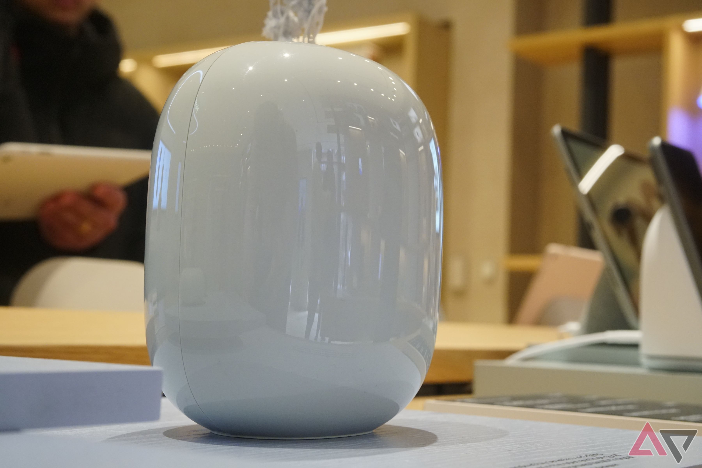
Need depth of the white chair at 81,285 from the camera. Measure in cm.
262cm

